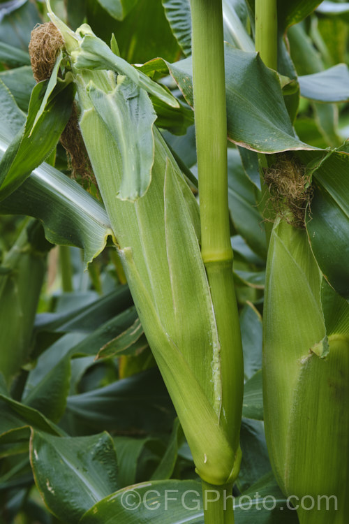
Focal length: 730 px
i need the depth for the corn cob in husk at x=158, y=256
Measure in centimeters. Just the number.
43.4
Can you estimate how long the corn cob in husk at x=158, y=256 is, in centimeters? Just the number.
28.2
